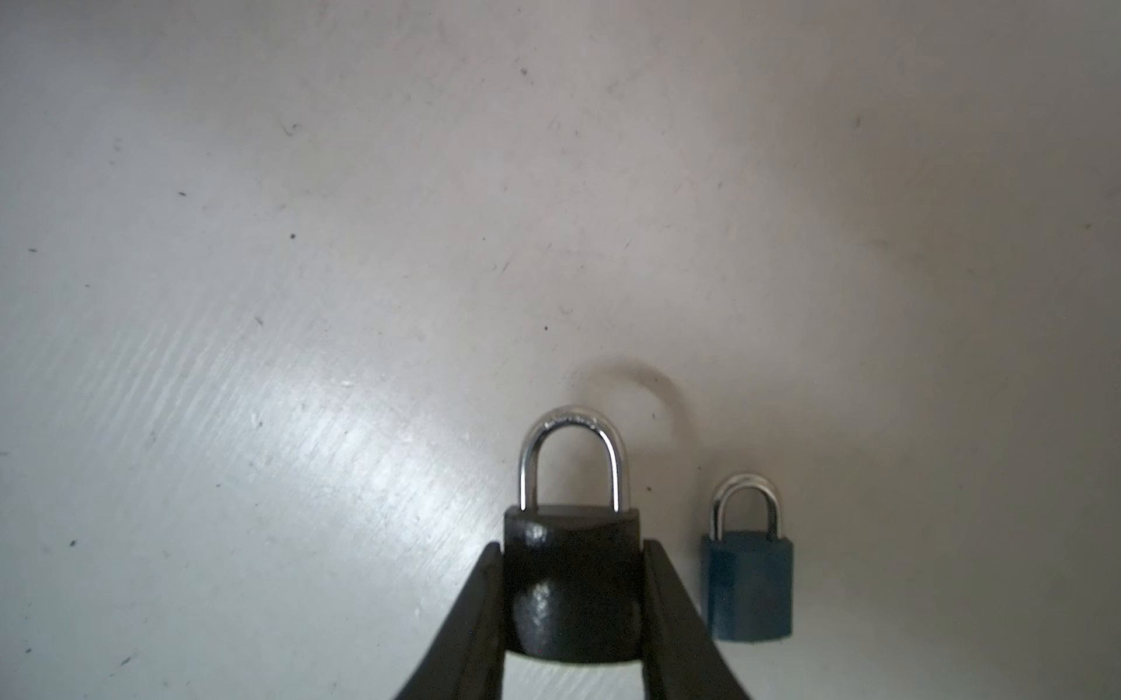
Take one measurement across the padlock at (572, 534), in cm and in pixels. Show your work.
Actual span ≈ 3.1 cm
Opposite edges: (504, 534), (639, 534)
Span in pixels = 639 − 504 = 135 px
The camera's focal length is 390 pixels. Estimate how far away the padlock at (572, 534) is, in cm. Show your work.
Depth = focal length × actual span / span in pixels = 390 × 3.1 / 135 = 9.0 cm
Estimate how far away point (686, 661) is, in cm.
6.7
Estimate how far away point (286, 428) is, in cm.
11.8
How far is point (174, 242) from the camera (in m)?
0.116
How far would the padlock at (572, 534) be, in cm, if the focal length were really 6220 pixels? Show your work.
Depth = focal length × actual span / span in pixels = 6220 × 3.1 / 135 = 142.8 cm
